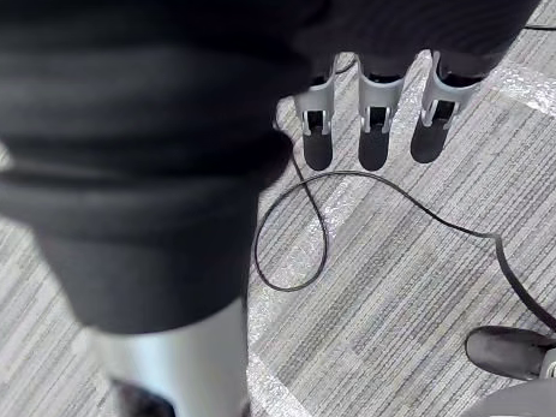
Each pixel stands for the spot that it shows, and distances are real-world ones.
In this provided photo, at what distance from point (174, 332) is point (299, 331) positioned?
2.032 feet

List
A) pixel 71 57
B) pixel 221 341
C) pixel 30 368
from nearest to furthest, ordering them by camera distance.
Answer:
pixel 71 57 < pixel 221 341 < pixel 30 368

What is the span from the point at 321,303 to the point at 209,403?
0.59m

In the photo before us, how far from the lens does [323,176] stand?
0.70 m

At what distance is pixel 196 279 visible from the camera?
0.204ft

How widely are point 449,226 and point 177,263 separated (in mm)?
603

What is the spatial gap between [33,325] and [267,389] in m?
0.61

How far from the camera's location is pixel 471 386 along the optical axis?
520mm

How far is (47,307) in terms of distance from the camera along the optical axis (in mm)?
886

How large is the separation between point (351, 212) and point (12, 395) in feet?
2.88

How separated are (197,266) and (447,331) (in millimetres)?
592

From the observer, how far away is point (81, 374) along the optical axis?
0.80m

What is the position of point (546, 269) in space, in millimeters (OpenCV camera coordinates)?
(405, 92, 513)

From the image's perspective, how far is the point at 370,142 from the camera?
7.09 inches

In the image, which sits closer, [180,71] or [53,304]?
[180,71]

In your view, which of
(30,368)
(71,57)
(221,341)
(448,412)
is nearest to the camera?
(71,57)

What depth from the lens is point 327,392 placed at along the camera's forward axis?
0.60m

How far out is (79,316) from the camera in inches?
2.60

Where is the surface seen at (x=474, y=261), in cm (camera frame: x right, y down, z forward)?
(31.5, 8.4, 55.5)

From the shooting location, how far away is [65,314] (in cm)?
85.9

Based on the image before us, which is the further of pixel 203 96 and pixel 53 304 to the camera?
pixel 53 304

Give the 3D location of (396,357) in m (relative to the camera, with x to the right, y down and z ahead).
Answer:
(0.194, 0.243, 0.569)

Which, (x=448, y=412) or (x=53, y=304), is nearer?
(x=448, y=412)
